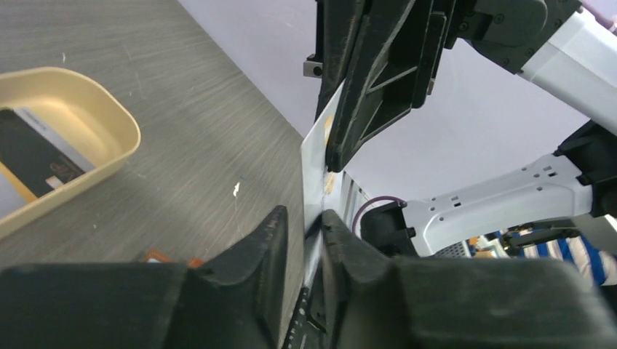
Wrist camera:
How far does the camera sit from the spot at column 380, row 169?
=> Approx. 0.732 m
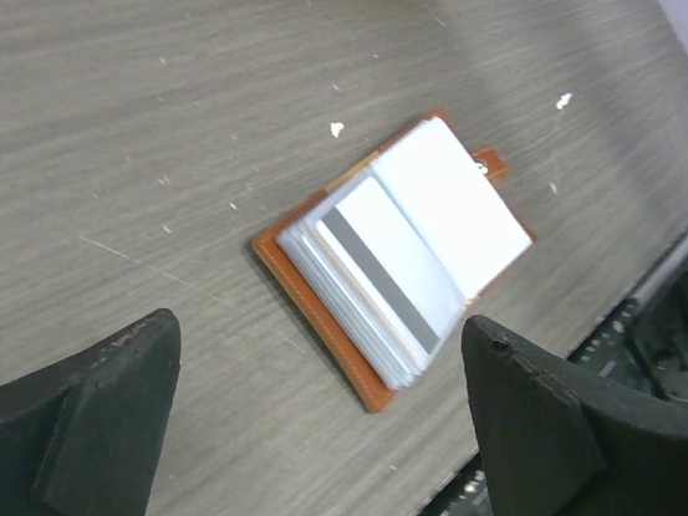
How far does the camera sit from the spot at column 214, row 122?
=> Approx. 0.260 m
